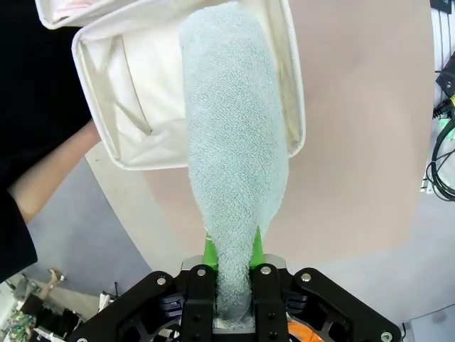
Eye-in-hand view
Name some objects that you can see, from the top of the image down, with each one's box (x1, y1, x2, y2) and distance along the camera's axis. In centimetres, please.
white fabric storage bin: [73, 0, 305, 170]; 38.5 cm
black cable: [425, 119, 455, 202]; 45.1 cm

